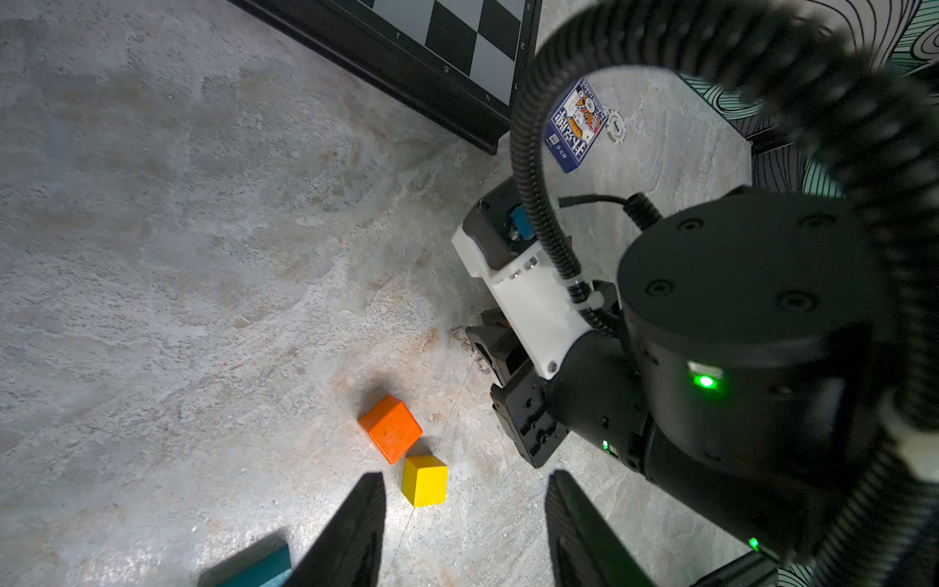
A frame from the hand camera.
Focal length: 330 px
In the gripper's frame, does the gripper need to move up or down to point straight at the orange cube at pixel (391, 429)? down
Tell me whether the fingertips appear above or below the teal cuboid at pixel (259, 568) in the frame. above
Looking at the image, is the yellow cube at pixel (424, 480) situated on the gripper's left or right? left
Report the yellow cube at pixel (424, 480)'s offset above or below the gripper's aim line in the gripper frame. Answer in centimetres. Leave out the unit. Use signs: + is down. 12.7
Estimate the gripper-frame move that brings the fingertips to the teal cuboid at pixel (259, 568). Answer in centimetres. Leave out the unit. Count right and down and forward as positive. (-12.3, 13.8, 4.6)
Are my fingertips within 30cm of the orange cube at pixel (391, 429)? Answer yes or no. yes
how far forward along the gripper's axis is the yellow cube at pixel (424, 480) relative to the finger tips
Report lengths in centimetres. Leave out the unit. 9.4
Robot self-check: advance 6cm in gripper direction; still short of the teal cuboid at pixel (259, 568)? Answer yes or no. no
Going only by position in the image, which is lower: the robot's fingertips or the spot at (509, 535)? the spot at (509, 535)
